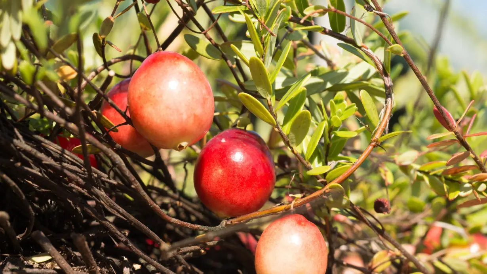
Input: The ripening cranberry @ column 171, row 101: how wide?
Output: 1.6 centimetres
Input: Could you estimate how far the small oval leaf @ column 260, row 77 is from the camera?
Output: 11.9 centimetres
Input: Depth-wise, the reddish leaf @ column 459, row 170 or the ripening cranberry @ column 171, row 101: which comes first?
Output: the ripening cranberry
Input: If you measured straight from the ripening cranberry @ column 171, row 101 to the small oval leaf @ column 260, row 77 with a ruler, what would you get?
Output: 1.8 centimetres
